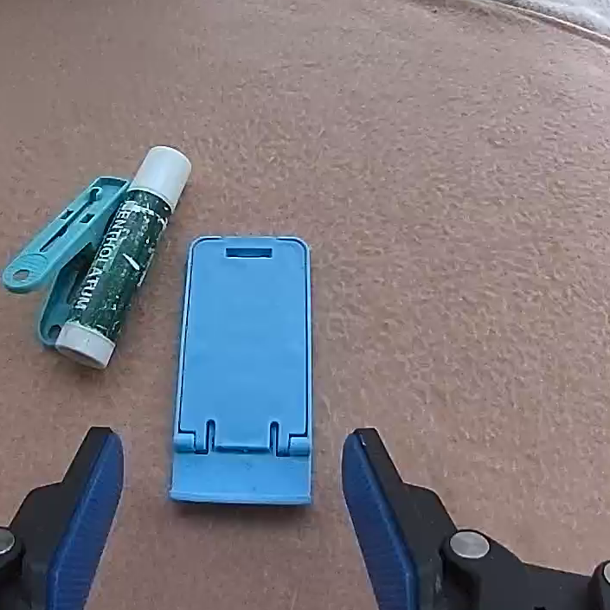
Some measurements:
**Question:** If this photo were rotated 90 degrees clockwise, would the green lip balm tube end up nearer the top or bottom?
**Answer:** Top

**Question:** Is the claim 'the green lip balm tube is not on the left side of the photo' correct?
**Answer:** No

